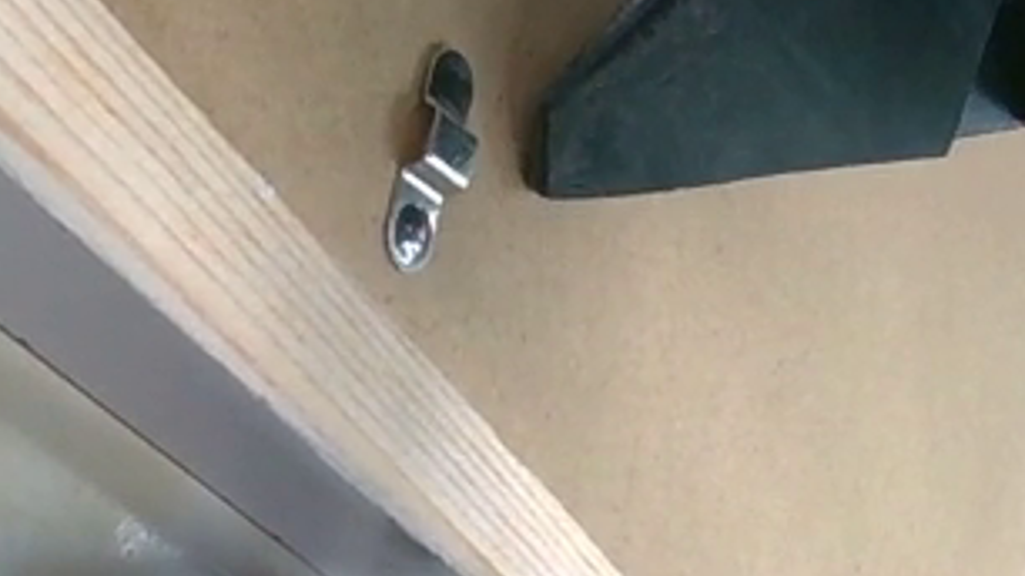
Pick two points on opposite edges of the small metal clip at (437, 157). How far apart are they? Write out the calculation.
Real span ≈ 2.2 cm
Edge pixels: (408, 268), (464, 61)
Apparent span = sqrt((464 - 408)^2 + (268 - 61)^2) = 214 px
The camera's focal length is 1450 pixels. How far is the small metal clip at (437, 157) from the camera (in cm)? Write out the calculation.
Depth = focal length * real span / apparent span = 1450 * 2.2 / 214 = 14.9 cm
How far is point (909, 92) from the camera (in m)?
0.177
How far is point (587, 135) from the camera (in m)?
0.159
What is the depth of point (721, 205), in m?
0.209
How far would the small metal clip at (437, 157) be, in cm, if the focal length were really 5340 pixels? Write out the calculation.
Depth = focal length * real span / apparent span = 5340 * 2.2 / 214 = 54.9 cm
